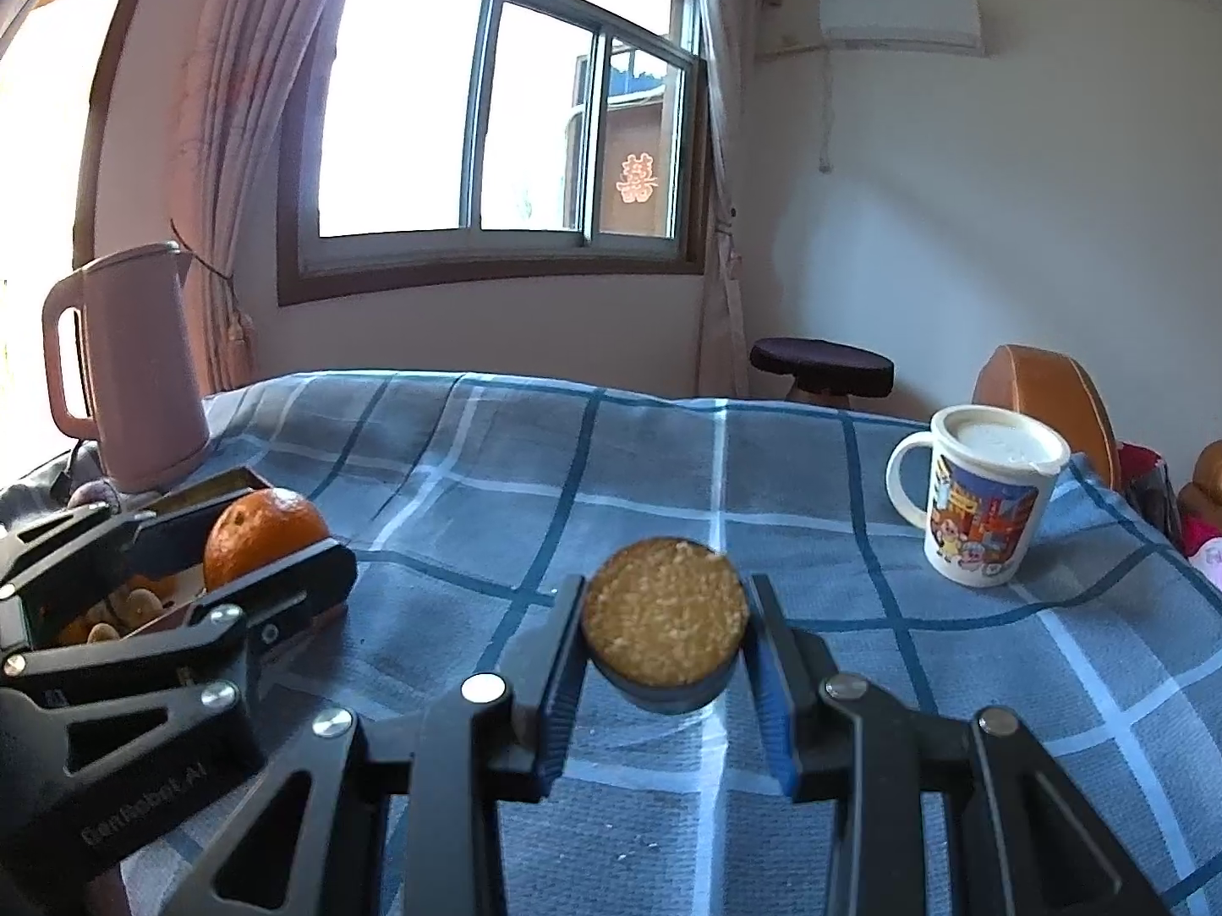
- Which of the white cartoon mug or the round brown biscuit-like disc could the wrist camera touch with a longer straight move?
- the white cartoon mug
- When swapping the round brown biscuit-like disc and the orange near (x=263, y=535), which object travels toward the right of the frame: the orange near (x=263, y=535) or the round brown biscuit-like disc?
- the orange
- Tap the round brown biscuit-like disc on its right side, camera view. Does the round brown biscuit-like disc end up farther or closer, relative to the orange near (x=263, y=535)?
- closer
- Suppose a leash fixed at the camera lets a toy go as far as the round brown biscuit-like disc at most. Could the toy get to the white cartoon mug?
- no
- Is a leftward sweep from the image centre the one that risks meeting the white cartoon mug?
- no
